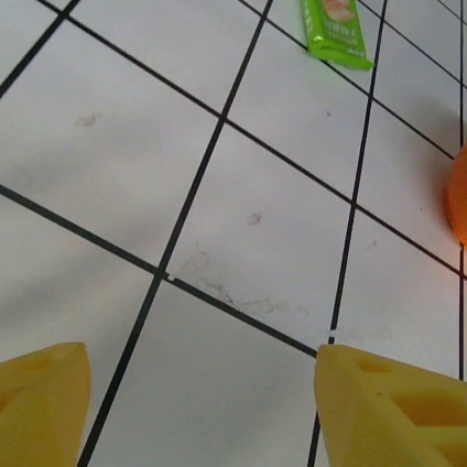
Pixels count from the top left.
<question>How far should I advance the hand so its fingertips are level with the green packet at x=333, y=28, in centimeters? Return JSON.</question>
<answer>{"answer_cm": 26.1}</answer>
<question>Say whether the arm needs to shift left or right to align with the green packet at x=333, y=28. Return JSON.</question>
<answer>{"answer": "right"}</answer>
